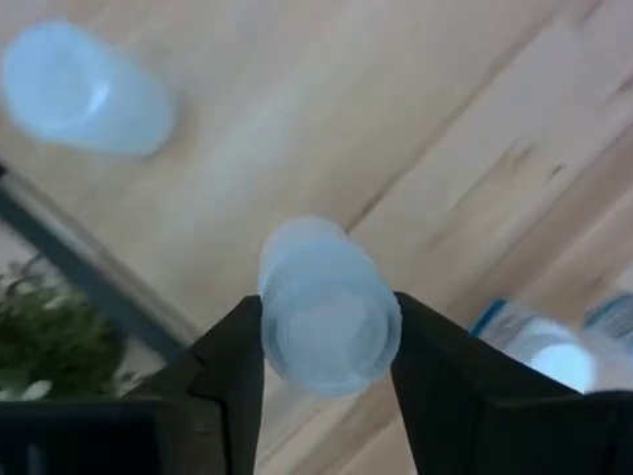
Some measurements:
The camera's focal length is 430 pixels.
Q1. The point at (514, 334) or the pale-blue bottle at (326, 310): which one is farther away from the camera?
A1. The point at (514, 334).

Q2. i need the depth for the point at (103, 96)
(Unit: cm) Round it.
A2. 11 cm.

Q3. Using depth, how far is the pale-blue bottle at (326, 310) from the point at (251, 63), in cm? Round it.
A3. 12 cm.

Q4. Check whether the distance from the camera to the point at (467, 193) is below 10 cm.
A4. No.

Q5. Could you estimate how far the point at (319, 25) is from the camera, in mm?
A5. 166 mm.

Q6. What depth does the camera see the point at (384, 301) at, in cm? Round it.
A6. 9 cm.

